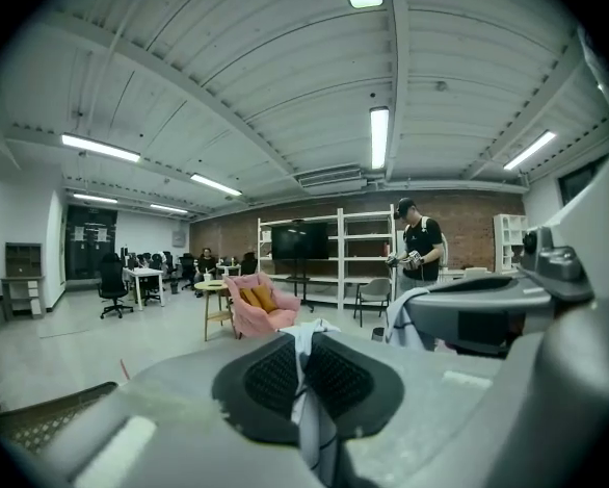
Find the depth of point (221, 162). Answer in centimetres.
About 258.2 cm.

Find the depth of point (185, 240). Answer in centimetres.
About 539.6 cm.

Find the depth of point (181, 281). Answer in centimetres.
About 476.3 cm.

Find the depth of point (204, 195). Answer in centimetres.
About 392.1 cm.

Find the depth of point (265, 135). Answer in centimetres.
About 202.1 cm.

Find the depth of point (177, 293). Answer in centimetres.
About 348.0 cm.

